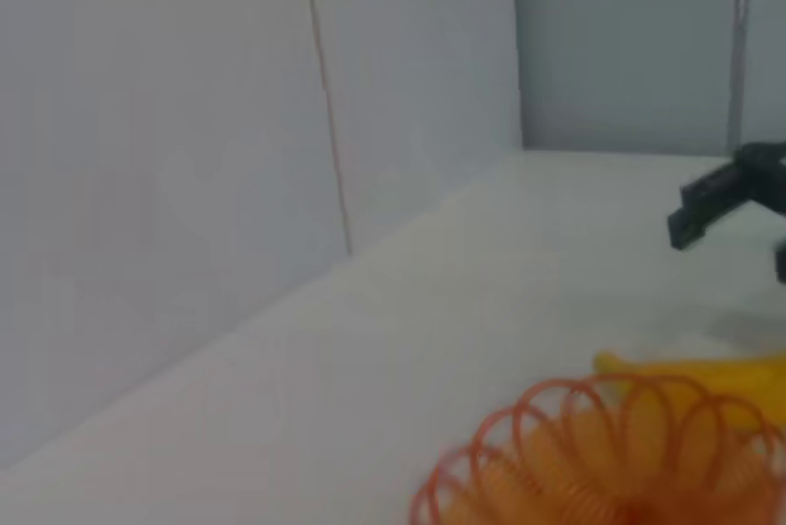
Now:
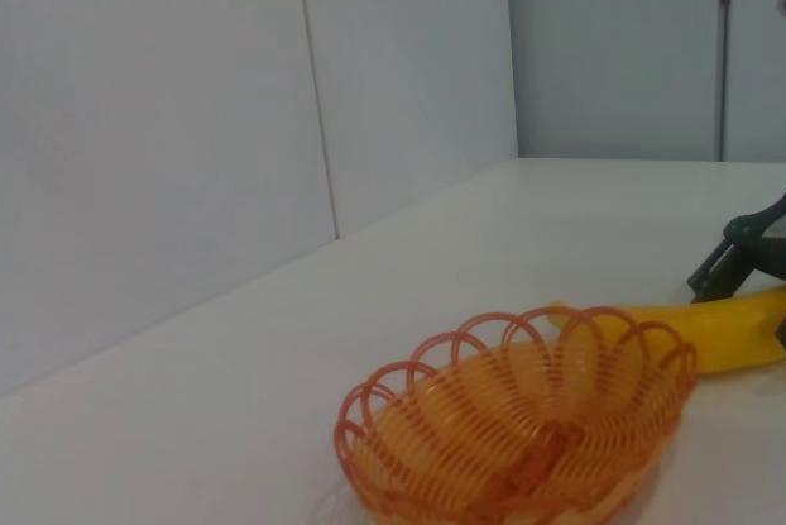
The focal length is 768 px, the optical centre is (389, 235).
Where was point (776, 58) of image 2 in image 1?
out of view
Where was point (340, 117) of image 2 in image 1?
[350, 126]
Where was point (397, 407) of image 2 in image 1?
[465, 501]
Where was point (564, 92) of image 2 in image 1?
[570, 82]
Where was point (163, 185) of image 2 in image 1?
[174, 219]
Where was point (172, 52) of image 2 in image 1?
[179, 76]
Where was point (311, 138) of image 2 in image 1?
[322, 152]
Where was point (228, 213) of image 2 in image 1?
[240, 240]
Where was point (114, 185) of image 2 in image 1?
[124, 225]
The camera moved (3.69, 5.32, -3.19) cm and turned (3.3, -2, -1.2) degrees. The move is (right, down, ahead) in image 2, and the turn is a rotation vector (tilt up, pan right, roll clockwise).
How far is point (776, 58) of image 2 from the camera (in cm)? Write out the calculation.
Same point in image 1: out of view, so can't triangulate
Depth by eye ≈ 83.6 cm
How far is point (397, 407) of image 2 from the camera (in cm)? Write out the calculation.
Same point in image 1: (465, 501)
Lens distortion: small
With the camera's turn undone = (465, 501) rotated by (-3.3, 2, 1.2) degrees = (488, 555)
Shift in y = 555 - 407 = 148 px
Pixels from centre = 555 - 235 = 320 px
Depth = (focal length · move down - pixels from centre · move ahead) / shift = (768 · 5.32 - 320 · (-3.19)) / 148 = (4085.76 - (-1020.8)) / 148 = 5106.56 / 148 = 34.5 cm
